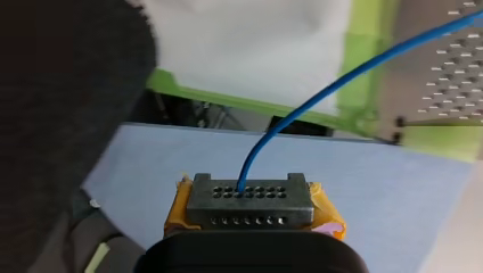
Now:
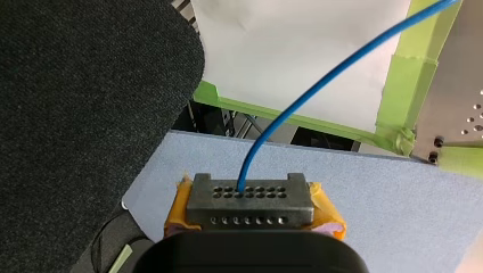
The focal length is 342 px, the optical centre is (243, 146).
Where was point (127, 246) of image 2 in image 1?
[102, 244]
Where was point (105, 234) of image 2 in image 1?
[77, 234]
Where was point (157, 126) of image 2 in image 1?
[109, 119]
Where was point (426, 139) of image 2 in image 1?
[388, 119]
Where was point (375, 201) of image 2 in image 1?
[343, 186]
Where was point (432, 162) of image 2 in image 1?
[396, 142]
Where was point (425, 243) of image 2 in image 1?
[396, 225]
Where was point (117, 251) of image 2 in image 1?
[92, 250]
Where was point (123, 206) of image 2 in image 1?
[94, 204]
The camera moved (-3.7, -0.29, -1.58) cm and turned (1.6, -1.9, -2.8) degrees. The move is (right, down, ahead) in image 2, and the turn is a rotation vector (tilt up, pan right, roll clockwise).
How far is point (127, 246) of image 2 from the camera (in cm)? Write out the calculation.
Same point in image 1: (102, 244)
Lens distortion: small
Without the rotation = (102, 244) rotated by (-1.6, 1.9, 2.8) degrees = (109, 246)
Shift in x = 109 - 127 = -18 px
Pixels from centre = 109 - 243 = -134 px
Depth = (focal length · move right - pixels from centre · move ahead) / shift = (342 · (-3.7) - (-134) · (-1.58)) / (-18) = (-1265.4 - 211.72) / (-18) = -1477.12 / (-18) = 82.1 cm
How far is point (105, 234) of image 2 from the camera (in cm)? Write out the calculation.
Same point in image 1: (77, 234)
Lens distortion: small
Without the rotation = (77, 234) rotated by (-1.6, 1.9, 2.8) degrees = (85, 235)
Shift in x = 85 - 105 = -20 px
Pixels from centre = 85 - 243 = -158 px
Depth = (focal length · move right - pixels from centre · move ahead) / shift = (342 · (-3.7) - (-158) · (-1.58)) / (-20) = (-1265.4 - 249.64) / (-20) = -1515.04 / (-20) = 75.8 cm
